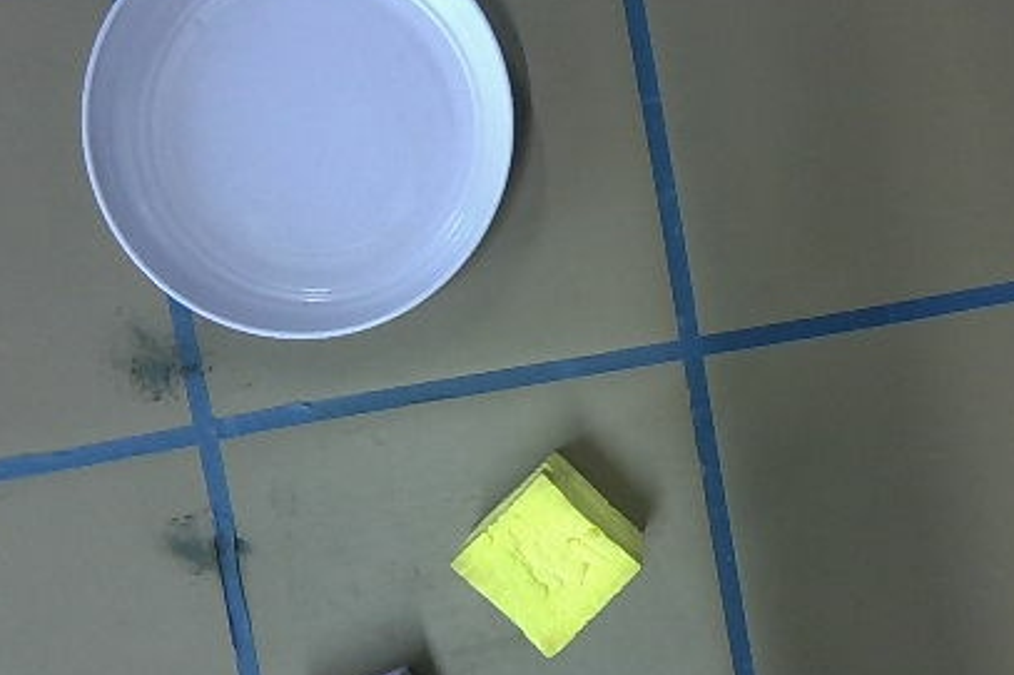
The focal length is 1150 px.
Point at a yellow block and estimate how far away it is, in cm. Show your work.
Location: (554, 551)
Edge pixels: (499, 607), (605, 501)
Size in the image = √((605 − 499)² + (607 − 501)²) = 150 px
True size ≈ 6.6 cm
Distance = focal length × true size / size in the image = 1150 × 6.6 / 150 = 50.6 cm
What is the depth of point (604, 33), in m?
0.556
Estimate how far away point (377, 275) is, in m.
0.554
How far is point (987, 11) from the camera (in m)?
0.558
